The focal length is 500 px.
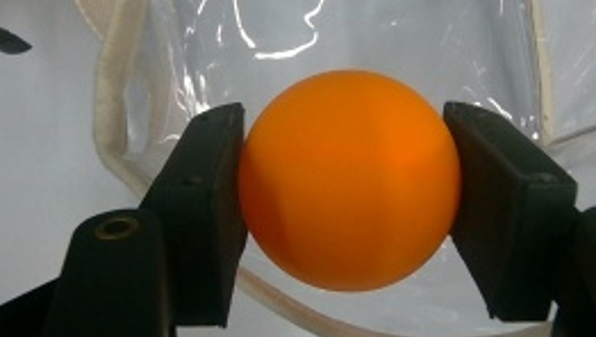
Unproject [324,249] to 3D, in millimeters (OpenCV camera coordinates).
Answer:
(5, 15, 92)

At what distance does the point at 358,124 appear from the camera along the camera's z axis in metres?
0.092

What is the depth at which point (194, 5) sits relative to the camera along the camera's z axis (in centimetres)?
32.7

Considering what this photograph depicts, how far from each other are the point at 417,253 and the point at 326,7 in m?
0.258

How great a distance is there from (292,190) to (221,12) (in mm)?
262

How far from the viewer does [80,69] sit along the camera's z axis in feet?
1.062

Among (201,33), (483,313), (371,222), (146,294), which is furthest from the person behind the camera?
(201,33)

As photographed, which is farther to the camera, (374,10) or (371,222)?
(374,10)

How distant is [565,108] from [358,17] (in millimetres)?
144

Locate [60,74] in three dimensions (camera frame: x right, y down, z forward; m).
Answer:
(-0.156, -0.062, 0.324)

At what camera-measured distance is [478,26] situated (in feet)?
1.030

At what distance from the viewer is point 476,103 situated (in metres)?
0.311

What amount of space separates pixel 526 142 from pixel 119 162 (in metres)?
0.080

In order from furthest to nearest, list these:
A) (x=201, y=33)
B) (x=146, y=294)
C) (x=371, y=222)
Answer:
1. (x=201, y=33)
2. (x=371, y=222)
3. (x=146, y=294)

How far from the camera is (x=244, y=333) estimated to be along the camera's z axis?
0.308 meters

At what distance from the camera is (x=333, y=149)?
0.091 m

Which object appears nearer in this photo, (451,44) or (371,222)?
(371,222)

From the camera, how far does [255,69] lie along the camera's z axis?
32.1 cm

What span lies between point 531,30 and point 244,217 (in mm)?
281

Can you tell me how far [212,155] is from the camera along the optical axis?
88 mm

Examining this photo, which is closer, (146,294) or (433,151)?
(146,294)

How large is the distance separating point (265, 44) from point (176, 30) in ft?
0.194

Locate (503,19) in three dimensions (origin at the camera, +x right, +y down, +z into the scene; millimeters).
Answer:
(133, -96, 313)
